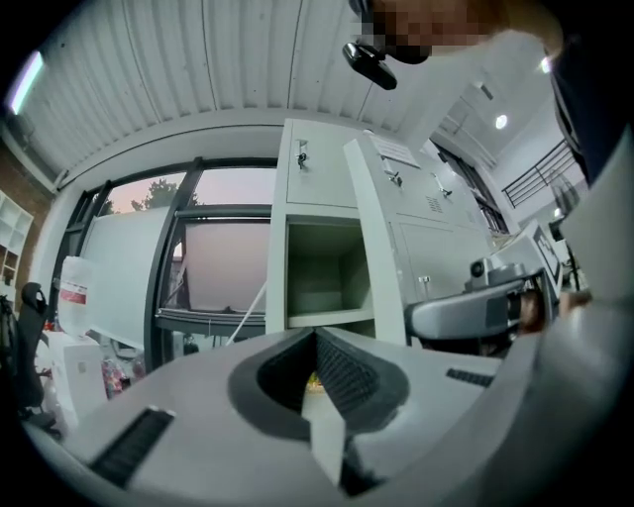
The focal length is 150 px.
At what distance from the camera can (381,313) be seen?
9.6 centimetres

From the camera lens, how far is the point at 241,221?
1115mm

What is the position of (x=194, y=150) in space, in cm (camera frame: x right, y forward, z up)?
(-122.5, 107.8, 105.1)

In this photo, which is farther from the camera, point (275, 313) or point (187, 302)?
point (187, 302)

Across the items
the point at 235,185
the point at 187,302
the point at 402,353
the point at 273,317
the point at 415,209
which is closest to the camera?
the point at 402,353

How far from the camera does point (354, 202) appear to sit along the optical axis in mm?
353

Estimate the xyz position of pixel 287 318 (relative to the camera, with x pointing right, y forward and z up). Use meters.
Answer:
(-0.056, 0.280, -0.128)

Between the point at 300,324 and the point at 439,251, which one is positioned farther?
the point at 439,251

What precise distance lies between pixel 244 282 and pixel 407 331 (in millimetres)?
1111

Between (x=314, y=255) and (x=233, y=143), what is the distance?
4.578 feet

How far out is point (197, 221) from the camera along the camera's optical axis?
1.048 meters

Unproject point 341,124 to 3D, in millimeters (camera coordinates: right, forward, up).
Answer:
(248, 1190, 1278)

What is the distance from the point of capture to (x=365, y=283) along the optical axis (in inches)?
19.27

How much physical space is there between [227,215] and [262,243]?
354 millimetres

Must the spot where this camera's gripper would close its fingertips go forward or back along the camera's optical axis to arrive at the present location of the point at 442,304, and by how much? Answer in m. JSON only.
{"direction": "back", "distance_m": 0.032}

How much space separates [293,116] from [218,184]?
978 millimetres

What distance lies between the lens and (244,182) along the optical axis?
1280 millimetres

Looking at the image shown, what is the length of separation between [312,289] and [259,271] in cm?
54.9

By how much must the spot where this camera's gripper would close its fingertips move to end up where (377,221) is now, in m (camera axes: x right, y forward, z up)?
(0.042, 0.005, 0.080)

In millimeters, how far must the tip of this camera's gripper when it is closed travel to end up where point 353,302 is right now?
502

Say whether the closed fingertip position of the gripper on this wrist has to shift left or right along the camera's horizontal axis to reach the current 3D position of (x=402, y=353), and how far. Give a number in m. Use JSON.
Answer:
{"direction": "right", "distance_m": 0.037}

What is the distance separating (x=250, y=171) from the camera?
1341 millimetres

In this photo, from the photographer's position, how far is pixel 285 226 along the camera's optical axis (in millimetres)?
301

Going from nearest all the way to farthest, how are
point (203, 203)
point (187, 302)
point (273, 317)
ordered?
point (273, 317) → point (187, 302) → point (203, 203)

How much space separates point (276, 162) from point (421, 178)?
4.518 feet

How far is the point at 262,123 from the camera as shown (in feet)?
3.504
